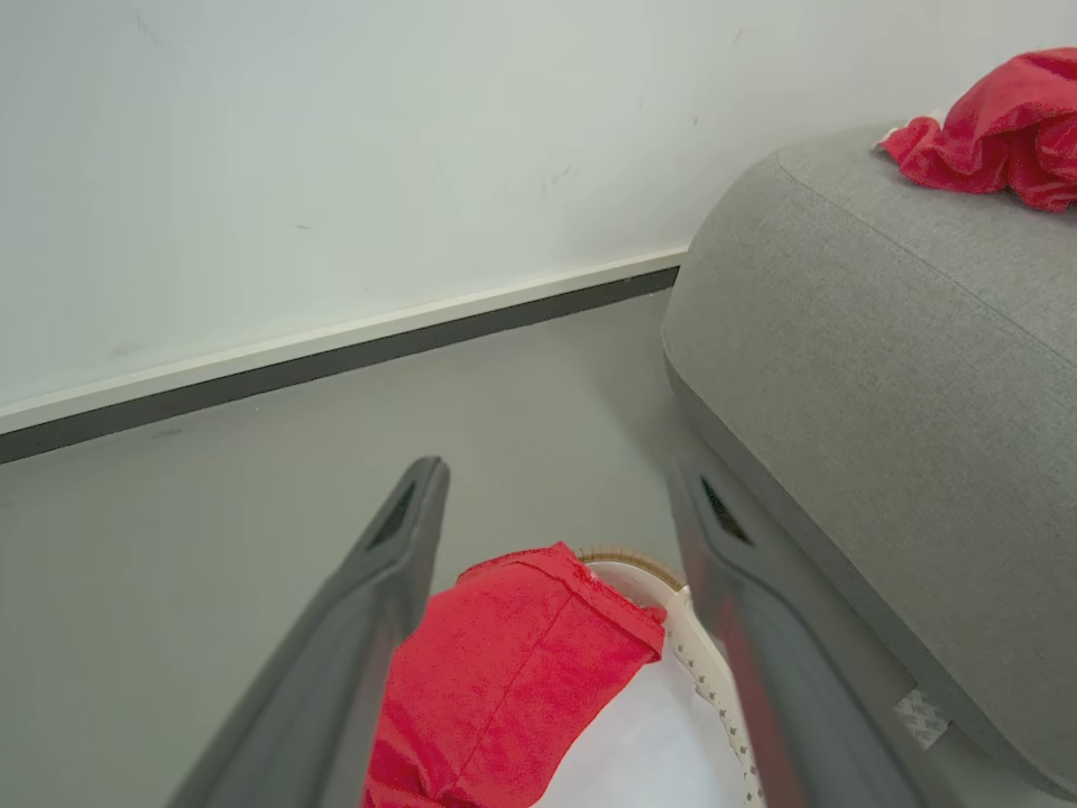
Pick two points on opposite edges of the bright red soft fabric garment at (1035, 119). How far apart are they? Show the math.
Actual size ≈ 10.5 cm
Edges: (1034, 206), (1037, 51)
Apparent size = √((1037 − 1034)² + (206 − 51)²) = 155 px
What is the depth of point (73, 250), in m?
0.461
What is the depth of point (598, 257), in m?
0.771
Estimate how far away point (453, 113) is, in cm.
53.6
